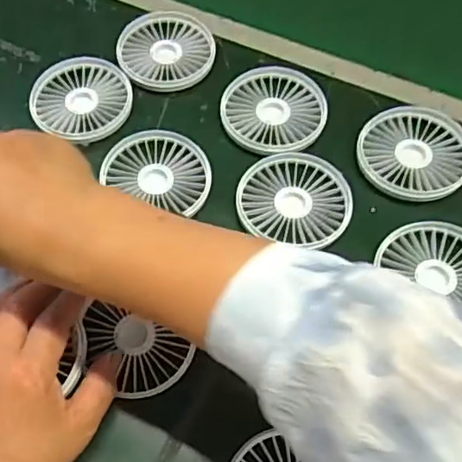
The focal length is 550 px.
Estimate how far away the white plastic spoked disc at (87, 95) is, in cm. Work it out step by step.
Opposite edges: (28, 100), (133, 100)
True span ≈ 9.3 cm
Span in the image = 133 − 28 = 105 px
Depth = focal length × true span ÷ span in the image = 550 × 9.3 ÷ 105 = 48.7 cm
